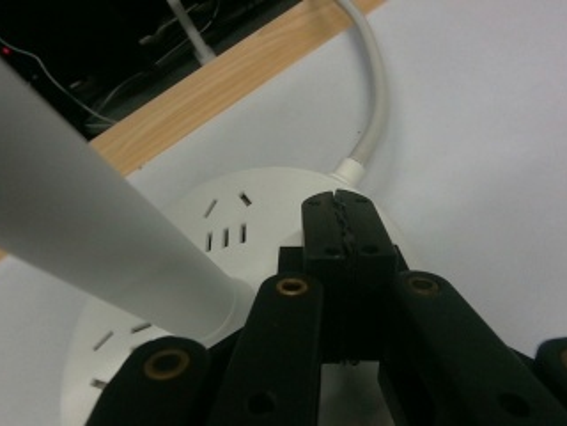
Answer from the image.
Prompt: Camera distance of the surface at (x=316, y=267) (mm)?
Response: 79 mm

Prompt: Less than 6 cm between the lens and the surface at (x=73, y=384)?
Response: no

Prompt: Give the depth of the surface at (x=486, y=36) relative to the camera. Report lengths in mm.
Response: 183 mm

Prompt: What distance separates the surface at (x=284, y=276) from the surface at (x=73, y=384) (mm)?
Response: 90 mm

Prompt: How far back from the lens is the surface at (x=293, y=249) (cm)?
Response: 9.4 cm

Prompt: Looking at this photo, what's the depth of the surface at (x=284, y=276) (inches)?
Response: 3.0 in

